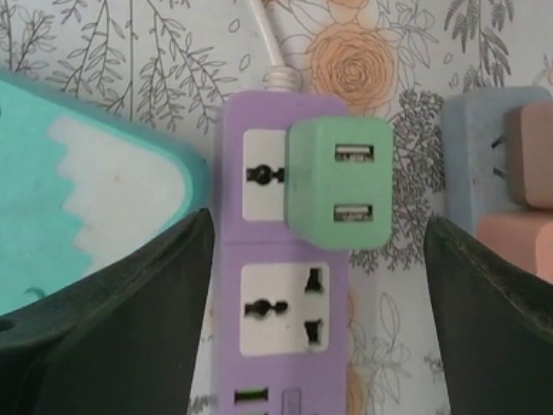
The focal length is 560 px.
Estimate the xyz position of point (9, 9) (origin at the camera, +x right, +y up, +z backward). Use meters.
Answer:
(-0.102, 0.076, -0.216)

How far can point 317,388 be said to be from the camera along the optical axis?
21.9cm

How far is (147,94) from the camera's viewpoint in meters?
0.23

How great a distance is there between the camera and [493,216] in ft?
0.73

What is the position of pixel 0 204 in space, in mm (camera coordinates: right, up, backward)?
(-87, 1, -184)

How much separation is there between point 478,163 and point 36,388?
0.656 feet

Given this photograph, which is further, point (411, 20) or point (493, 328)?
point (411, 20)

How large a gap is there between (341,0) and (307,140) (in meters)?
0.10

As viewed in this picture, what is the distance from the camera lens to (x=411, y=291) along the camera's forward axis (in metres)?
0.26

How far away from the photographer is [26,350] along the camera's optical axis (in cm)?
6.3

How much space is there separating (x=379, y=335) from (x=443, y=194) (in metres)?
0.07

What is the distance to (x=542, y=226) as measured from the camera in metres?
0.19

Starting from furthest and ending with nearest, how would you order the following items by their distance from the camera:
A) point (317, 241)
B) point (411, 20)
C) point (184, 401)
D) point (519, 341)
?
point (411, 20) → point (317, 241) → point (184, 401) → point (519, 341)

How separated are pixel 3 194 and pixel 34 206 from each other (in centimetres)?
1.0

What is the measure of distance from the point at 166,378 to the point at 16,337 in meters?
0.04

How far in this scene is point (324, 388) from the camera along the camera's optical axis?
0.22m

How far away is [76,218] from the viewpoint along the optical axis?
185 mm

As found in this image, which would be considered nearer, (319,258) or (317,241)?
(317,241)

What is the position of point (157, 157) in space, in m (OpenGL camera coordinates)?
(-0.038, 0.016, -0.183)

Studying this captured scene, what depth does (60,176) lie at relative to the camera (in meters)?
0.18

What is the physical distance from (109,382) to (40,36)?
6.93 inches

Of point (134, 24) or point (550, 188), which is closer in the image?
point (550, 188)

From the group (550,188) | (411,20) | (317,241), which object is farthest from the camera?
(411,20)
